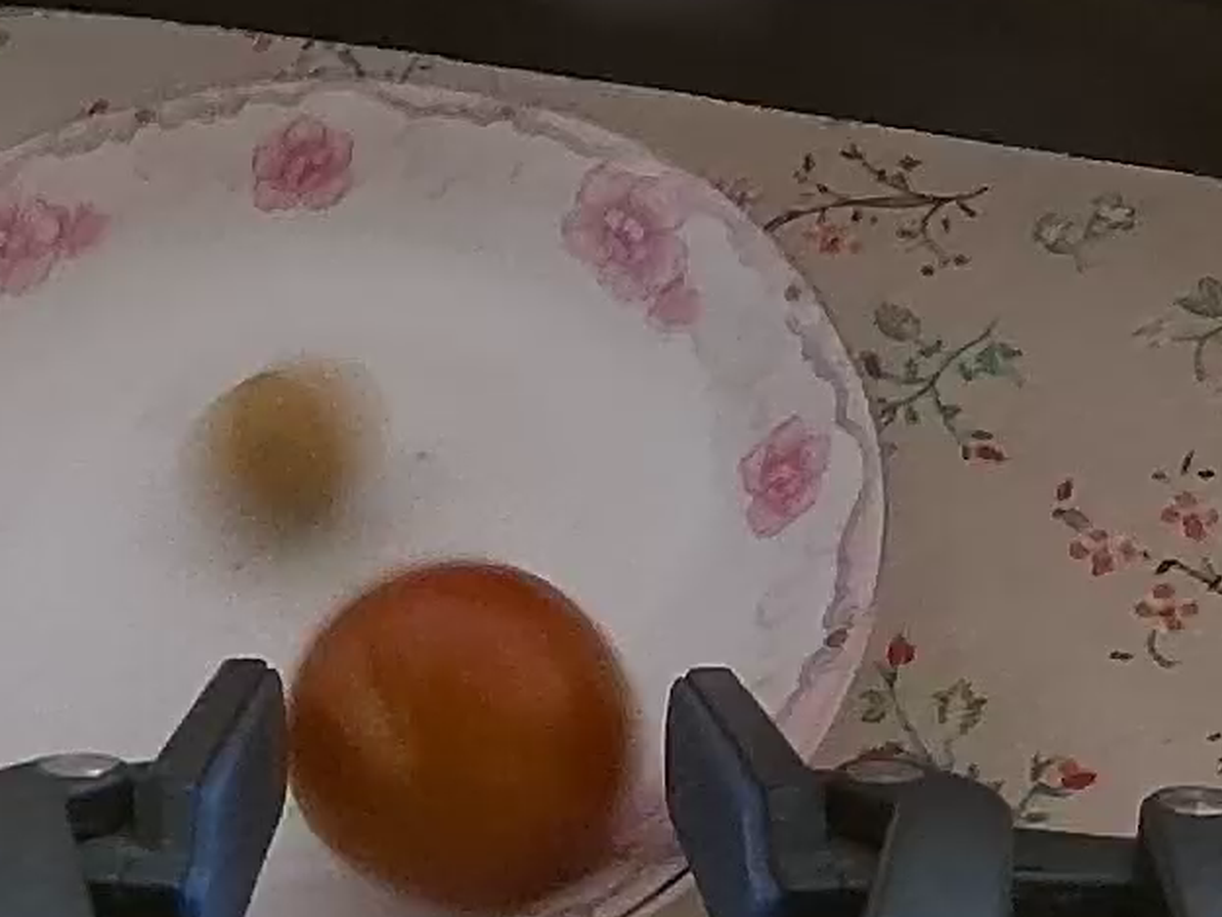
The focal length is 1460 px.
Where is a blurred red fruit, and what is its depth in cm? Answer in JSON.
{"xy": [460, 734], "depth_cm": 13.4}
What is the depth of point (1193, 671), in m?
0.21
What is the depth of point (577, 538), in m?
0.23
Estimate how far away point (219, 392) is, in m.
0.25
